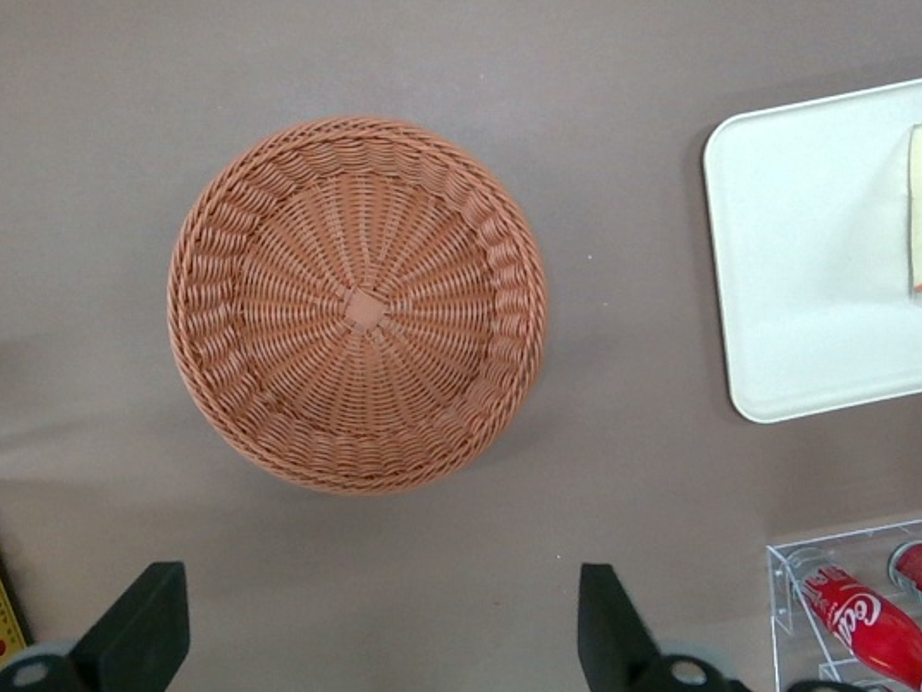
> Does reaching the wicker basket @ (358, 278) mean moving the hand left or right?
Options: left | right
left
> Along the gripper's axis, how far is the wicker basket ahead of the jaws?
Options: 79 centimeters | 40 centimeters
40 centimeters
